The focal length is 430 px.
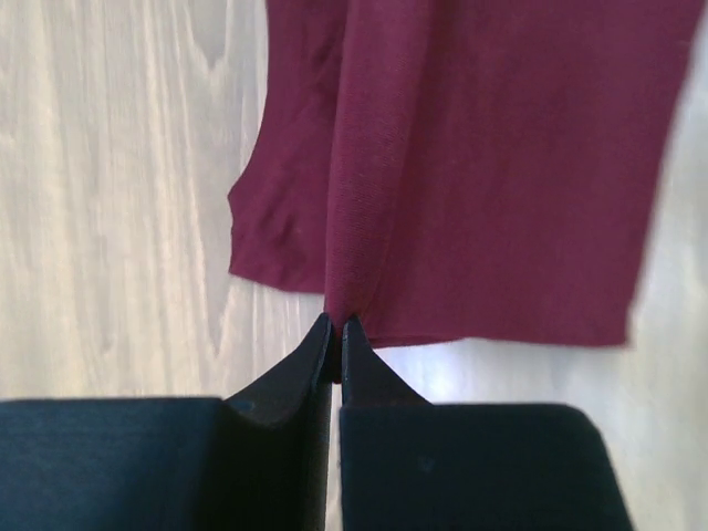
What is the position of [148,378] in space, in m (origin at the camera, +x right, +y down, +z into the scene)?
(-0.152, 0.078, 0.315)

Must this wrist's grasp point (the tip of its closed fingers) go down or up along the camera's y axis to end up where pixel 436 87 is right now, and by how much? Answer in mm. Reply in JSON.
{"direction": "up", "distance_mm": 114}

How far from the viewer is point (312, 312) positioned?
28.0cm

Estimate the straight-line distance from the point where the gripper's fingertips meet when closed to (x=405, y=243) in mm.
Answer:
107

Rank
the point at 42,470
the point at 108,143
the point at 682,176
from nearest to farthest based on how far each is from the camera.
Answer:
1. the point at 42,470
2. the point at 682,176
3. the point at 108,143

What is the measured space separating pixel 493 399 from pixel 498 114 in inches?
6.57

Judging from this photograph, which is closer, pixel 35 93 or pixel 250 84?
pixel 250 84

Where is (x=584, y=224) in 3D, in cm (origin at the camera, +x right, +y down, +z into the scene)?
(12.6, -2.7, 23.9)

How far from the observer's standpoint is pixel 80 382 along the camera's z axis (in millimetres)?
329

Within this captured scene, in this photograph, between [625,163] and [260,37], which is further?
[260,37]

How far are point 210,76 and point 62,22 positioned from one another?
0.118 metres

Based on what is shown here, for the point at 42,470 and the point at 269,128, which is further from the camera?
the point at 269,128

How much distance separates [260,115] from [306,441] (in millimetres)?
249

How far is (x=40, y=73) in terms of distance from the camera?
0.992 feet

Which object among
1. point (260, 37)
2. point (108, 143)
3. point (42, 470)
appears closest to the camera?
point (42, 470)

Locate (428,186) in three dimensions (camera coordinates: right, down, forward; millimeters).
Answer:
(40, -48, 243)

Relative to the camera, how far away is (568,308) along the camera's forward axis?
246 mm

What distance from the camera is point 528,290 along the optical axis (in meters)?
0.250

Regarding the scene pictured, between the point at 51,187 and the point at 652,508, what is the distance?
0.448 m

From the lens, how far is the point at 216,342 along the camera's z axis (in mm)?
298

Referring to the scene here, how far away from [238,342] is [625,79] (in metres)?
0.277

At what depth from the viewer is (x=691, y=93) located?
221 mm

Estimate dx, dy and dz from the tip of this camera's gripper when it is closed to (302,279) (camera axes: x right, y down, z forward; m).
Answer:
(-0.029, -0.011, 0.126)

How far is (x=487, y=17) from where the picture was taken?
228 mm

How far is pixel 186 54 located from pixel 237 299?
0.532 feet

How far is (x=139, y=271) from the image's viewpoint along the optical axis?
30.5cm

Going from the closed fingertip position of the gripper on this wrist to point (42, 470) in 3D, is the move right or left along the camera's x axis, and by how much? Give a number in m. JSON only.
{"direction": "left", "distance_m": 0.017}
